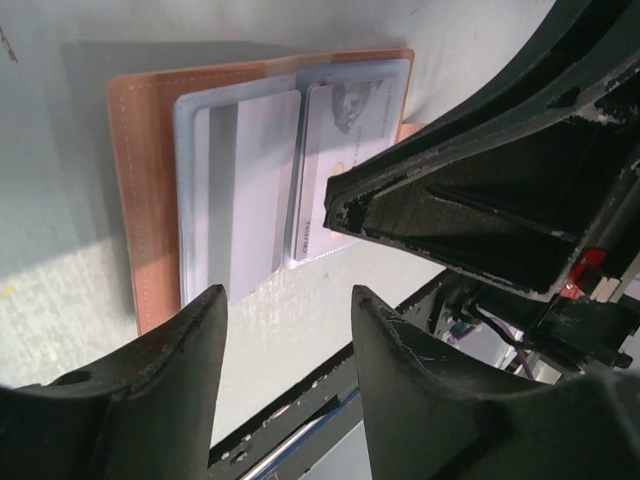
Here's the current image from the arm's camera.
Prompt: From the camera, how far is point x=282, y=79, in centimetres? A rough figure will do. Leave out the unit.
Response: 17

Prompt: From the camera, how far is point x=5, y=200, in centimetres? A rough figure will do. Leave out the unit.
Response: 12

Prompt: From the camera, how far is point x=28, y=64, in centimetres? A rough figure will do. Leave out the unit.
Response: 11

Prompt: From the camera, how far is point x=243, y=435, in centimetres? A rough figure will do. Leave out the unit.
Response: 28

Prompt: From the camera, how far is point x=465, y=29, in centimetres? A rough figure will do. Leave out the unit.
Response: 25

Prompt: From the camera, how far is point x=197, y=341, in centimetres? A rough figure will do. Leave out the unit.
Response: 10

